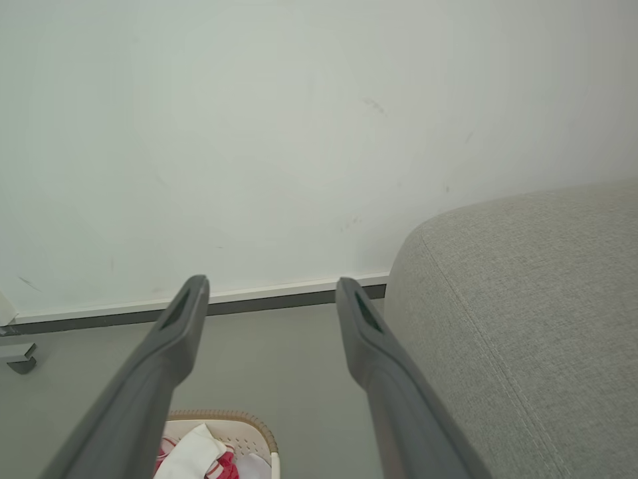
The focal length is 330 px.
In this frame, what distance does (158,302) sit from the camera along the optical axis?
0.781 m

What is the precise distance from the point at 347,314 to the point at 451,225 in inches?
13.46

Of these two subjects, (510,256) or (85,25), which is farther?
(85,25)

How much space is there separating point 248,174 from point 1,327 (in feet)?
2.862

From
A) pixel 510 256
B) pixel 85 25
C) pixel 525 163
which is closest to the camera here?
pixel 510 256

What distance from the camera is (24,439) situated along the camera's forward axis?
1.805 ft

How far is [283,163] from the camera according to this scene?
2.072 ft

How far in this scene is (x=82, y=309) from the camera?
0.792 metres

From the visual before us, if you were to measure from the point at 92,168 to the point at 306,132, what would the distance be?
0.439 m

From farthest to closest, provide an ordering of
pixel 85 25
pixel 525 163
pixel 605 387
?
1. pixel 525 163
2. pixel 85 25
3. pixel 605 387

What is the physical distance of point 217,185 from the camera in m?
0.647

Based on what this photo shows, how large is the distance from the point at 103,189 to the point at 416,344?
664mm

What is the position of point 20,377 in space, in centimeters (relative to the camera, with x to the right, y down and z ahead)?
(-75.6, 34.8, 69.2)

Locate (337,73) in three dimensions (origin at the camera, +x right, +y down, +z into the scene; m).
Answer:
(0.029, -0.273, 0.562)

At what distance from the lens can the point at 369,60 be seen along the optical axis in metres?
0.555

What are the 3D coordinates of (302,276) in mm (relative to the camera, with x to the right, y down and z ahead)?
(-39, 87, 765)

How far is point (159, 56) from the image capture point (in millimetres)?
532

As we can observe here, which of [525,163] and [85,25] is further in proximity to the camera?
[525,163]

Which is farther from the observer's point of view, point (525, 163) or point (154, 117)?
point (525, 163)

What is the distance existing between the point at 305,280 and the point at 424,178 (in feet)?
1.093

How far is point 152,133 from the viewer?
590mm

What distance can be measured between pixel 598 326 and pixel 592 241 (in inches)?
3.97

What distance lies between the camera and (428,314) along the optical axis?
0.342 meters
